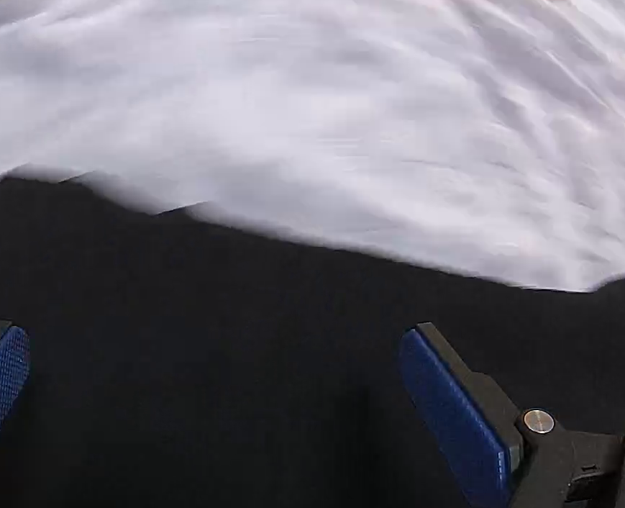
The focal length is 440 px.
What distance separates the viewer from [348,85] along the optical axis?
252mm

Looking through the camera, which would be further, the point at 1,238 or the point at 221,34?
the point at 221,34

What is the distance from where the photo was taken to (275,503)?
5.04 inches

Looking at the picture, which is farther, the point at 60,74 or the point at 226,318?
the point at 60,74

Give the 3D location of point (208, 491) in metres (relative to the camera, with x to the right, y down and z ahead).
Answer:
(-0.029, 0.077, 0.125)

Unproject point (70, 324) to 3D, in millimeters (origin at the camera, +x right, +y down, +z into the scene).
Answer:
(-85, 28, 140)

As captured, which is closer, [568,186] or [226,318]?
[226,318]

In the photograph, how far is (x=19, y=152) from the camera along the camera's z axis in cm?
19.3

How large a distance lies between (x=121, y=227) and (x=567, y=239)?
8.94 inches

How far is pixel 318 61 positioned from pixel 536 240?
0.548 feet

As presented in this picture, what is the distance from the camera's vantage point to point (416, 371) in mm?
112

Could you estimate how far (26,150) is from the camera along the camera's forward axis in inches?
7.64

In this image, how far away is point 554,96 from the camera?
0.277 metres

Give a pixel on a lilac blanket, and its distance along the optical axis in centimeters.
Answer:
(316, 109), 23.9 centimeters

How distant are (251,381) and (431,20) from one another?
0.936 feet

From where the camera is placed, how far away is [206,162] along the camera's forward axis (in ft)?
0.691

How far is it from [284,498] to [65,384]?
83mm

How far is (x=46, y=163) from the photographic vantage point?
0.632ft
